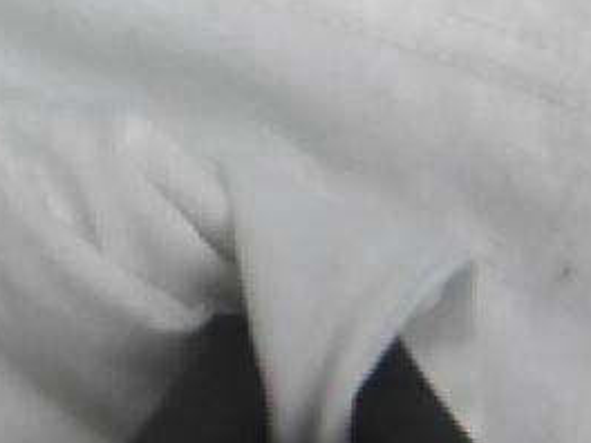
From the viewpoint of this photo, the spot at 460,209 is 147mm away.
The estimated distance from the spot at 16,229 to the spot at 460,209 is 57mm.
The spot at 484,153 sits 144mm from the camera.
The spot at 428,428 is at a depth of 95mm.
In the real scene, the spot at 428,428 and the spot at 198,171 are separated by 53mm, point to point.
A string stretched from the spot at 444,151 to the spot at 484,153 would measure 5mm.
